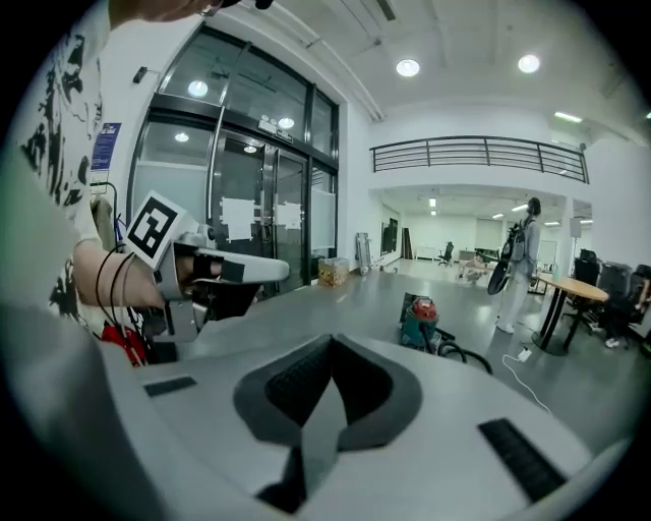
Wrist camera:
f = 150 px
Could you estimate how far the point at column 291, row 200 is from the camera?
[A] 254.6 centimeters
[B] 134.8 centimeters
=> A
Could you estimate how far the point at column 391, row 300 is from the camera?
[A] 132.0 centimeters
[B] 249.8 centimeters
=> B
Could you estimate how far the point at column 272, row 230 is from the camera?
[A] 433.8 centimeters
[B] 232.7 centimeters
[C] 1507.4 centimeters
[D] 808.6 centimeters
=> B
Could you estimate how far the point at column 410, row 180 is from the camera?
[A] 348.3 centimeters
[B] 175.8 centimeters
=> A
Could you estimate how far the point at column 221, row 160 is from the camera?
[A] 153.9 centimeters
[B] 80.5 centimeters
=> A
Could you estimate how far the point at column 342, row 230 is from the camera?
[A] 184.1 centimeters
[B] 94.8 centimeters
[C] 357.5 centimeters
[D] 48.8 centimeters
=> C
